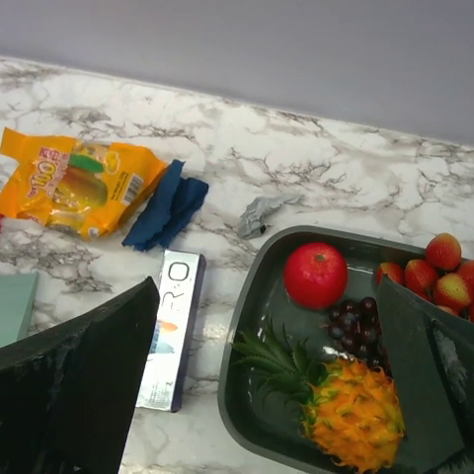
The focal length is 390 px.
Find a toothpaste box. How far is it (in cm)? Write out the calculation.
Pixel: (184, 269)
Edge pixels: (158, 409), (185, 252)
Size in pixels = sqrt((185 - 158)^2 + (409 - 252)^2) = 159 px
Real size ≈ 18.4 cm
Distance = focal length * real size / size in pixels = 390 * 18.4 / 159 = 45.1 cm
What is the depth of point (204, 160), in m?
0.575
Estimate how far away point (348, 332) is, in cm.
42.9
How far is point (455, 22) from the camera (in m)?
0.388
